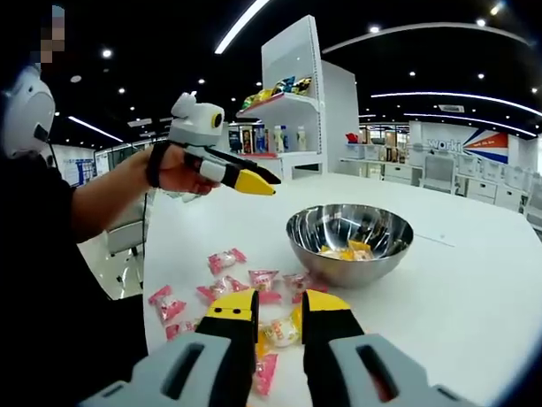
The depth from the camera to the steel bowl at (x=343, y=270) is 0.193 m.
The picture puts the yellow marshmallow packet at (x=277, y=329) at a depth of 0.175 m.
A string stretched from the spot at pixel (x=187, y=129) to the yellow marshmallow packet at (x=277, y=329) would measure 0.278 m.
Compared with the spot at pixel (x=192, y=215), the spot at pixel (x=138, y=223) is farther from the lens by 0.919 m.
